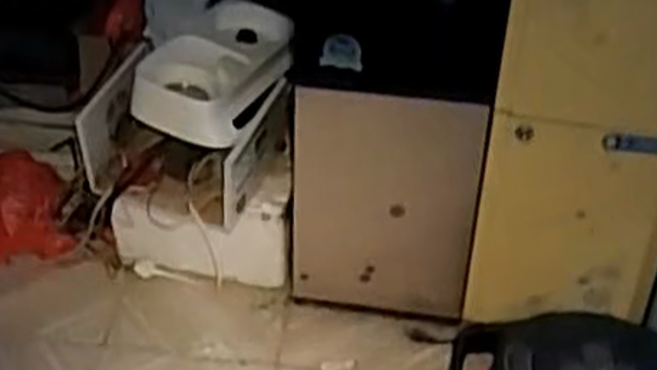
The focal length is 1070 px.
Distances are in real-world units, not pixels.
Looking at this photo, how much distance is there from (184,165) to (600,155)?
1.934ft

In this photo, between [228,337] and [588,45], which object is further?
[228,337]

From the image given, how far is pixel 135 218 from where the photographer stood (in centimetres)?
167.2

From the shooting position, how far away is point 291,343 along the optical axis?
1.685 m

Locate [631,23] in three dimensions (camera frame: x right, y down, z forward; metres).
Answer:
(0.370, -0.197, 1.338)

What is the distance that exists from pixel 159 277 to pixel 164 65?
0.369 m

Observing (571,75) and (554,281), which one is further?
(554,281)

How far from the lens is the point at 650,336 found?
1.608 metres

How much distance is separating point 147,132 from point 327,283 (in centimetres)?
36.3

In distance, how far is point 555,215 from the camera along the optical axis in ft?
5.045

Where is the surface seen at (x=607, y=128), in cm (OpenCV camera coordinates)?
(36.7, -7.4, 143.9)

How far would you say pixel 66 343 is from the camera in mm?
1650

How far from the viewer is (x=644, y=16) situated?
52.39 inches

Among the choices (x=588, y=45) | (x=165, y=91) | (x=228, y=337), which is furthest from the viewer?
(x=228, y=337)

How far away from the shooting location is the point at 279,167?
5.349 feet

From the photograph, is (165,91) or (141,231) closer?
(165,91)

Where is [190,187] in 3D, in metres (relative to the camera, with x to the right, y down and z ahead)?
(-0.207, 0.003, 1.600)

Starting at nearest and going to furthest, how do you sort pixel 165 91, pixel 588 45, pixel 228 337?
pixel 588 45, pixel 165 91, pixel 228 337

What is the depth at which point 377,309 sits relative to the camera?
1.684 m

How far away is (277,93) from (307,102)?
0.064 m

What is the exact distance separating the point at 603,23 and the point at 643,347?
0.518m

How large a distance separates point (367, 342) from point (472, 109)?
43.8cm

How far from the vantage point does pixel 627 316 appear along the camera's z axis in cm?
162.2
